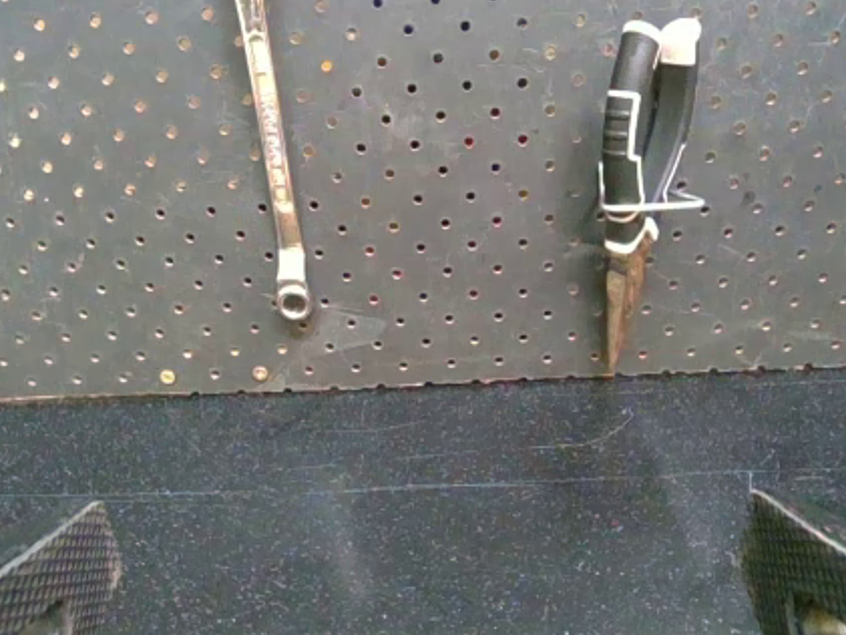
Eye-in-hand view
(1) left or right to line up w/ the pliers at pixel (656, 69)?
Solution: Right.
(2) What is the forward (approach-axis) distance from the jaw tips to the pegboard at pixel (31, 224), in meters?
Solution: About 0.227 m.
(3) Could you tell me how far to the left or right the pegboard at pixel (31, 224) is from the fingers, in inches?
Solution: Left: 8.2 in.
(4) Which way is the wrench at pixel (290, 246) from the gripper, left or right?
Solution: Left.
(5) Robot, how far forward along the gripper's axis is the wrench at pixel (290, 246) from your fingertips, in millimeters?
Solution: About 232 mm.
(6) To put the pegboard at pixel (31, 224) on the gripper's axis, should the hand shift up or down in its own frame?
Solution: Down.
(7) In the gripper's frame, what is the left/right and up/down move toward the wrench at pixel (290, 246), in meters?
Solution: Left: 0.077 m, then down: 0.051 m.
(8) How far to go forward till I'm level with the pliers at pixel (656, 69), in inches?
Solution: About 9.4 in.
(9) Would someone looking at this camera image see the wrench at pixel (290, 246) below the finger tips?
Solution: No.
